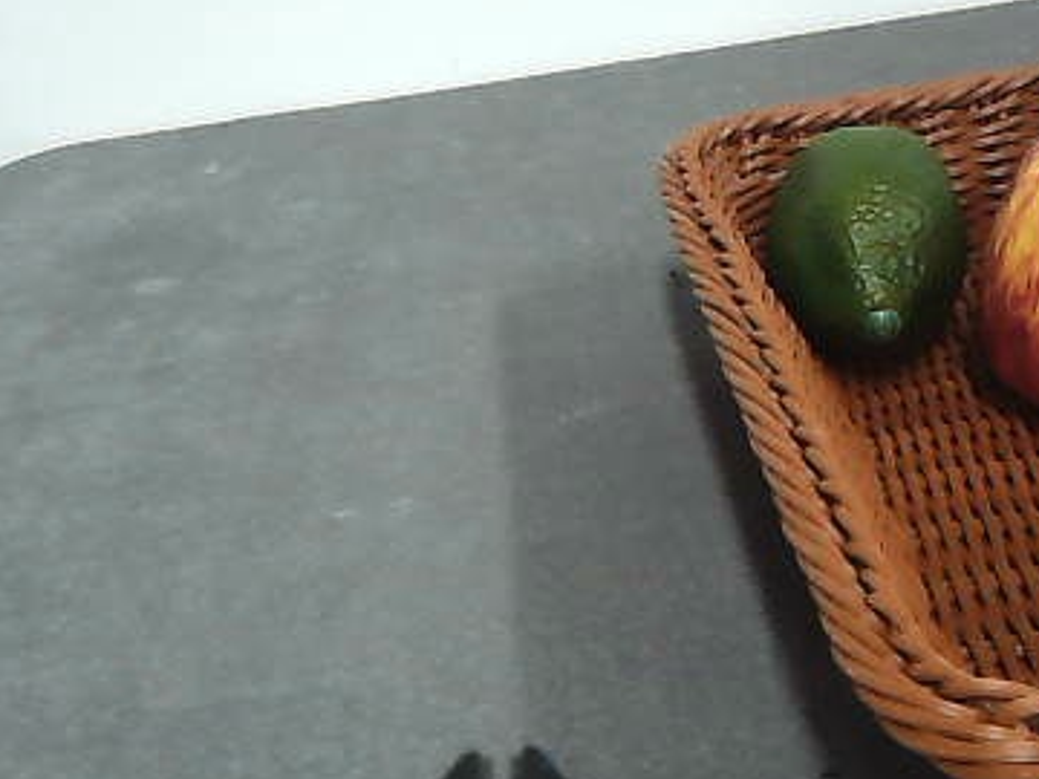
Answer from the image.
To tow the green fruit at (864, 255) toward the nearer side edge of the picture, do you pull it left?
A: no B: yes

A

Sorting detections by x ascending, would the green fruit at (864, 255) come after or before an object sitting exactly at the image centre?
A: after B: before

A

